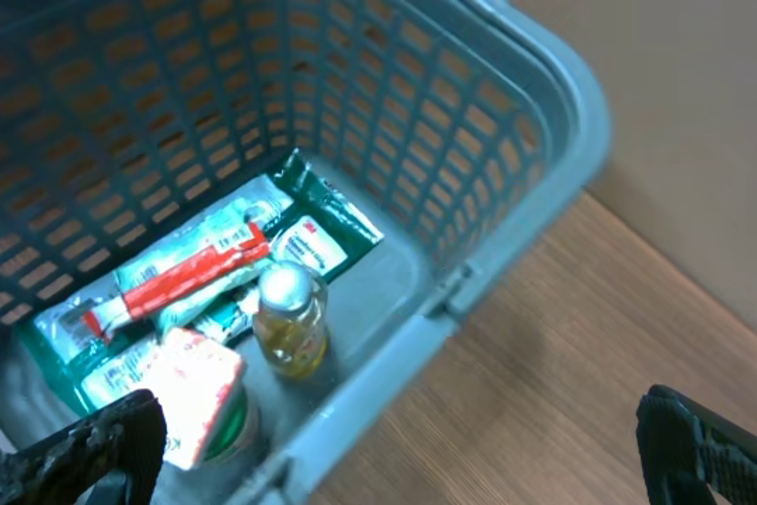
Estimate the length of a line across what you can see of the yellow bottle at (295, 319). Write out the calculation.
Physical size ≈ 4.6 cm
Opposite edges: (253, 319), (324, 319)
Size in the image = 324 - 253 = 71 px
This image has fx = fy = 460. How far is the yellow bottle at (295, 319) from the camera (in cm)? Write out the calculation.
Distance from the camera = focal length * physical size / size in the image = 460 * 4.6 / 71 = 29.8 cm
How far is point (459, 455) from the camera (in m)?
0.427
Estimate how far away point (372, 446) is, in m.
0.418
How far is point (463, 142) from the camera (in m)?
0.338
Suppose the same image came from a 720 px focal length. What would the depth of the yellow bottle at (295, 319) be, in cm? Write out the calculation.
Distance from the camera = focal length * physical size / size in the image = 720 * 4.6 / 71 = 46.6 cm
